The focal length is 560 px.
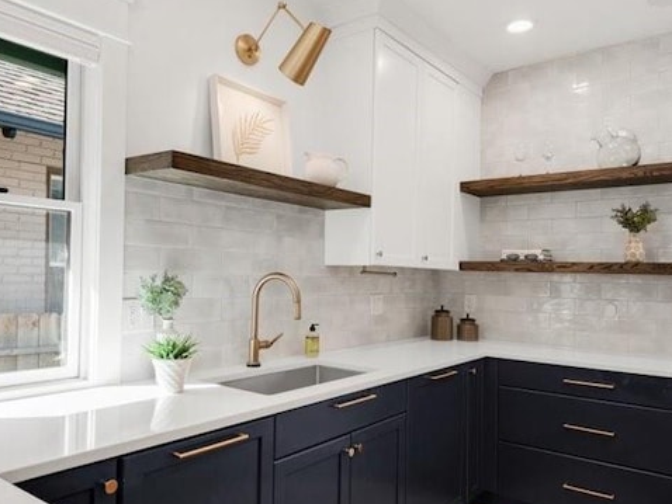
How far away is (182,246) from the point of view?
236cm

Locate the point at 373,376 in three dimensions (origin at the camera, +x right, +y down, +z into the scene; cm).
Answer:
(16, 52, 232)

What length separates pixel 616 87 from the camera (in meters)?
3.31

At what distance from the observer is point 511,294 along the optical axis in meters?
3.64

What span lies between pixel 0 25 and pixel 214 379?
1421mm

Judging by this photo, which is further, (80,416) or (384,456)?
(384,456)

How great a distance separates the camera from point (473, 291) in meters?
3.81

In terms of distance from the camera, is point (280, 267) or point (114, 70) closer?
point (114, 70)

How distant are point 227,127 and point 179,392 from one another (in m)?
1.14

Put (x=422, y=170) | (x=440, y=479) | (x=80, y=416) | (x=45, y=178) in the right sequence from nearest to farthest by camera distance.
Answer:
(x=80, y=416) → (x=45, y=178) → (x=440, y=479) → (x=422, y=170)

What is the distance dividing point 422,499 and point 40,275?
1892mm

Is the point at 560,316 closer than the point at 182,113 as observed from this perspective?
No

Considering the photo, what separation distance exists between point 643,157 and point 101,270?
292 centimetres

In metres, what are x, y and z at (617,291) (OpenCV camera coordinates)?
(1.67, 0.23, 3.23)

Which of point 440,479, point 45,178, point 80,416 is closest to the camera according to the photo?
point 80,416

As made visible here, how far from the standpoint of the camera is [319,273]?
3.01 m

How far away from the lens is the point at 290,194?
8.02 ft

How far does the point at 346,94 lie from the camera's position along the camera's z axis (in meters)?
2.97

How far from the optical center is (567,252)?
135 inches

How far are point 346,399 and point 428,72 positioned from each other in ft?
6.64

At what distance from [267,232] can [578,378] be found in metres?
1.72

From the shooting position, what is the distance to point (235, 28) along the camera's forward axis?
2592mm

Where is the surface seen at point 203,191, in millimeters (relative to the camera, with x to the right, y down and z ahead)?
(-568, -258, 2453)
